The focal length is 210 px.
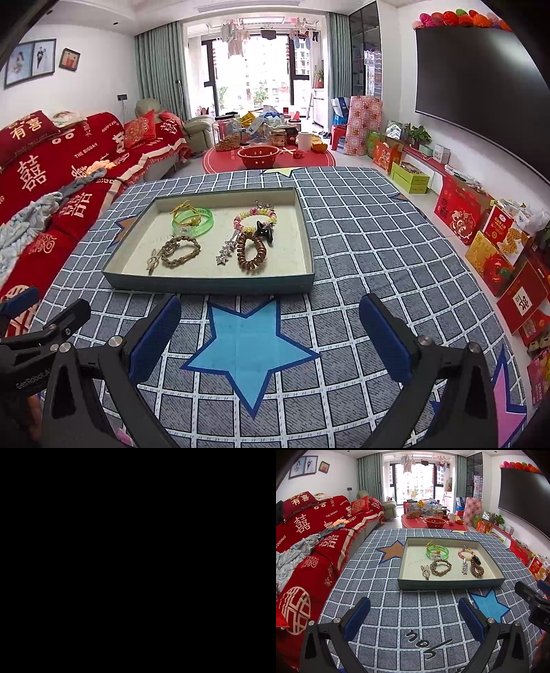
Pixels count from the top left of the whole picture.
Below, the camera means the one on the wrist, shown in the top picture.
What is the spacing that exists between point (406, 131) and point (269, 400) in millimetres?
2668

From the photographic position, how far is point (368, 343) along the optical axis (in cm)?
18.1

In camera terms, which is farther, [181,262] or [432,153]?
[432,153]

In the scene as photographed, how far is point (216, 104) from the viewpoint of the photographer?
3920 mm

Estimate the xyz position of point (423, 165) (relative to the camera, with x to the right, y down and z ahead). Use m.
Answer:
(1.458, -0.661, 1.532)

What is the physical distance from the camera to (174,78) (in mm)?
2357

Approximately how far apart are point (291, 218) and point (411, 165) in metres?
2.040

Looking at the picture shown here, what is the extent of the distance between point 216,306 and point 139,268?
0.148m

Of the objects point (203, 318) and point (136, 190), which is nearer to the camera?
point (203, 318)

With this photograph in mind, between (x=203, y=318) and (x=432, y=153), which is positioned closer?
(x=203, y=318)

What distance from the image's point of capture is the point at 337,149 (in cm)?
254.3

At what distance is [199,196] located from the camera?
0.388 m

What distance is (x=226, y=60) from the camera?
3.280 m

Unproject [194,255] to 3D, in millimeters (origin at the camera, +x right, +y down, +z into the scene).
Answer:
(-109, 29, 293)

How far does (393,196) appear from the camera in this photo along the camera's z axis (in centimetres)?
41.2

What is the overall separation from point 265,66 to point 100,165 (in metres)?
4.045

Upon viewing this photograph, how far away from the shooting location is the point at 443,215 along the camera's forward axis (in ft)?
3.980
